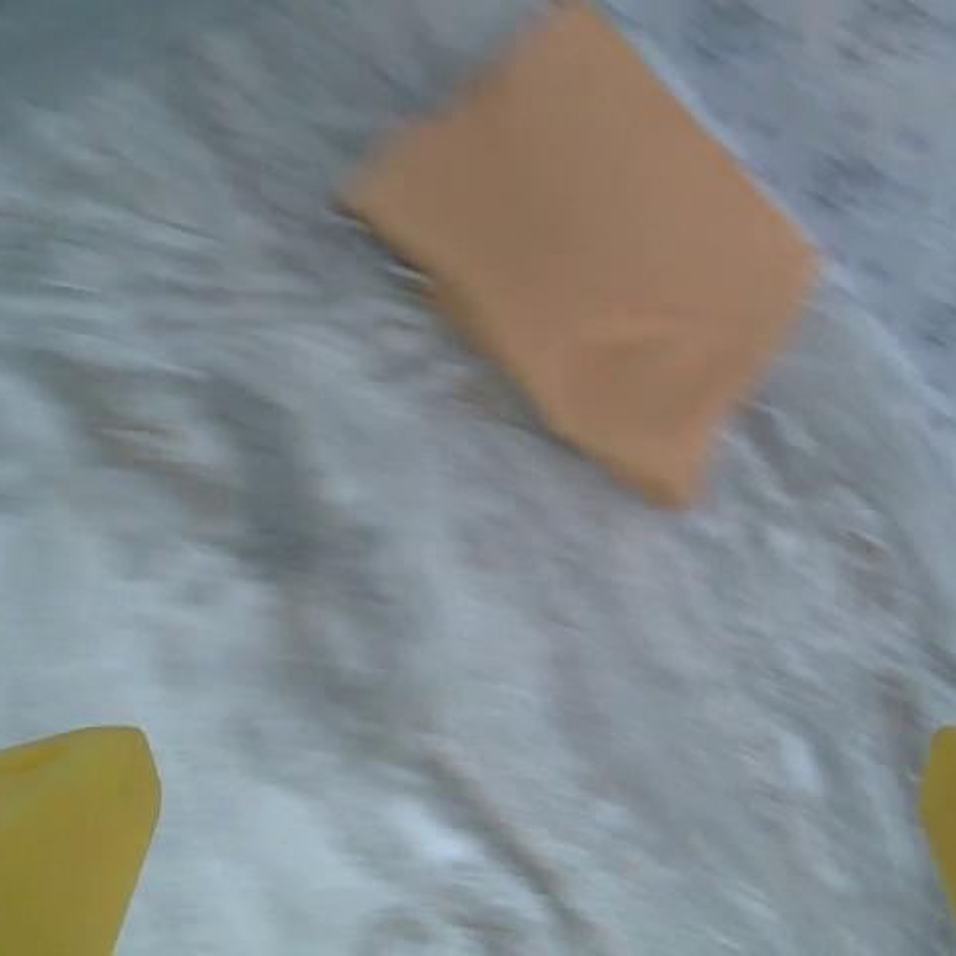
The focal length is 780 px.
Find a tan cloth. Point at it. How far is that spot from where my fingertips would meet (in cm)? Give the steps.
Where the fingertips would meet: at (536, 773), depth ~ 9.3 cm
Tan cloth: at (588, 238), depth ~ 36.6 cm
Forward = object depth - fingertip depth = 36.6 - 9.3 = 27.3 cm
Right of the fingertips ~ 2.8 cm
Down from the fingertips ~ -14.8 cm
Total distance = sqrt(forward**2 + right**2 + down**2) = sqrt(27.3**2 + 2.8**2 + (-14.8)**2) = 31.2 cm
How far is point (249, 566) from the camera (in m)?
0.286
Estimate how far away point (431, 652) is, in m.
0.310
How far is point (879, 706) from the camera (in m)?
0.421
